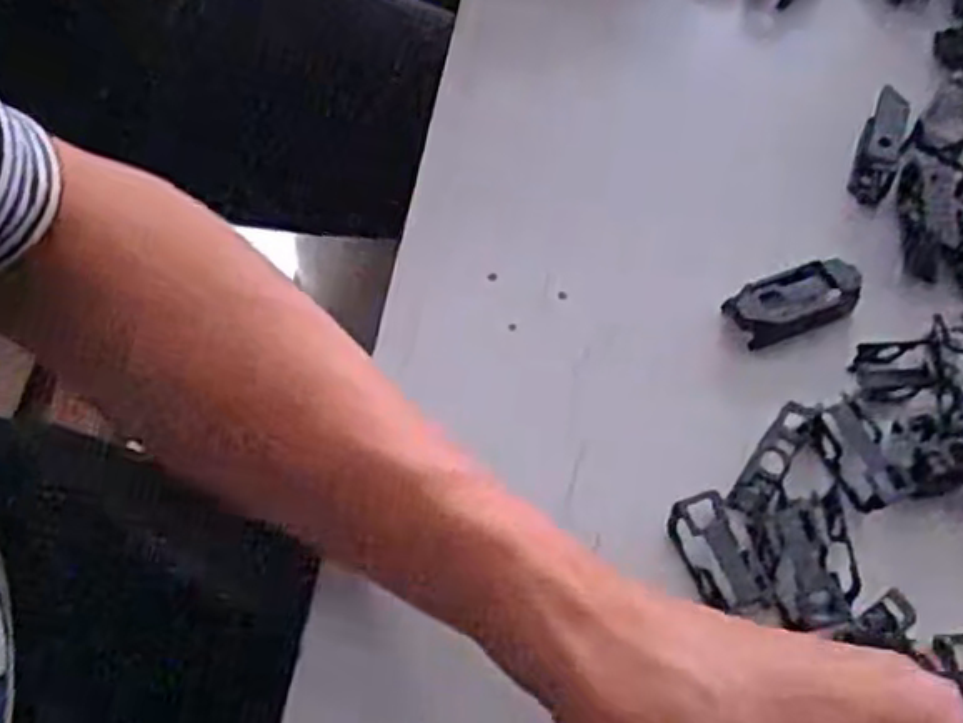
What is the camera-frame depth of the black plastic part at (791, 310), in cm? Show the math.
Edges: (732, 322), (861, 274)
Real size parallel to the image plane ≈ 5.0 cm
Size in pixels = √((861 - 732)² + (322 - 274)²) = 138 px
Focal length ≈ 1080 px
Distance from the camera = focal length · real size / size in pixels = 1080 · 5.0 / 138 = 39.1 cm
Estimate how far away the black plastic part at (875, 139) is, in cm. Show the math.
Edges: (896, 89), (864, 205)
Real size parallel to the image plane ≈ 4.8 cm
Size in pixels = √((896 - 864)² + (205 - 89)²) = 120 px
Distance from the camera = focal length · real size / size in pixels = 1080 · 4.8 / 120 = 43.2 cm
